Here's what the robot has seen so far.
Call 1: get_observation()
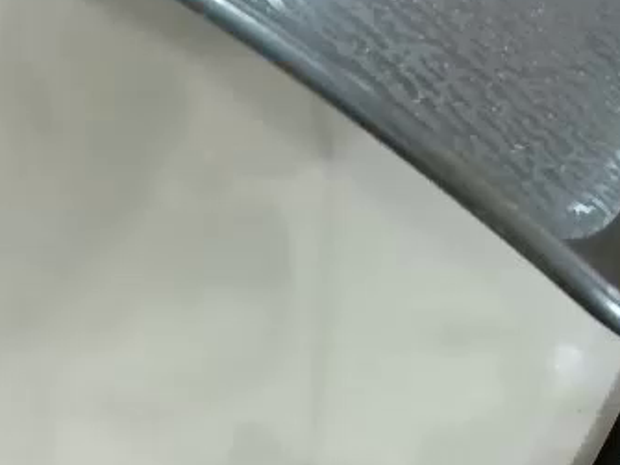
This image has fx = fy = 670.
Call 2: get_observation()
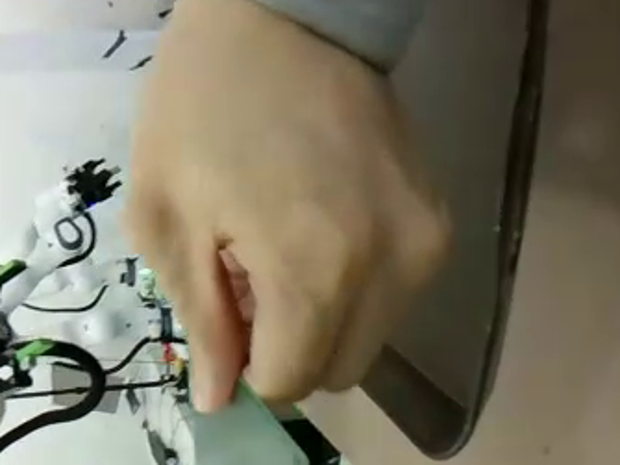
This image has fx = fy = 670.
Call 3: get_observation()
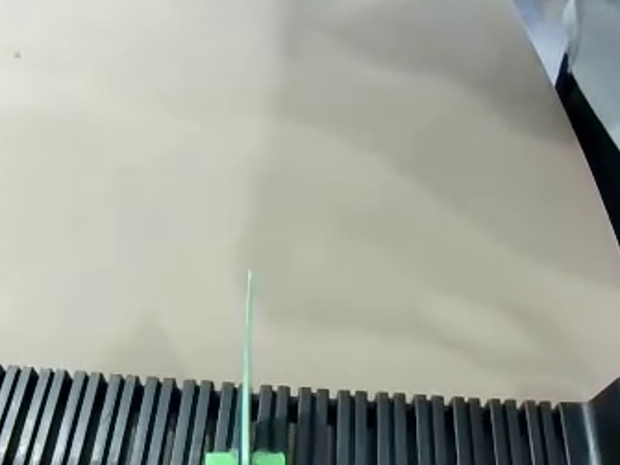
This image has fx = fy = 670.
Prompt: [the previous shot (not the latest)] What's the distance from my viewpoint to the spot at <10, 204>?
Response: Around 2.839 m

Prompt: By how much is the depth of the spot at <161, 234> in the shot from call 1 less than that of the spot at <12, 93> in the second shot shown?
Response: 2.494 m

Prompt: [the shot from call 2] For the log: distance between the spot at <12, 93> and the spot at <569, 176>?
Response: Around 2.812 m

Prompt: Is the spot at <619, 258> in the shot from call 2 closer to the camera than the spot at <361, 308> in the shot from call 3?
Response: No

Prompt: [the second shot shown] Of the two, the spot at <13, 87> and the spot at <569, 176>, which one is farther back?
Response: The spot at <13, 87>

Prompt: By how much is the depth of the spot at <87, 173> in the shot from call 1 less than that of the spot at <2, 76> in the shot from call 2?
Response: 2.464 m

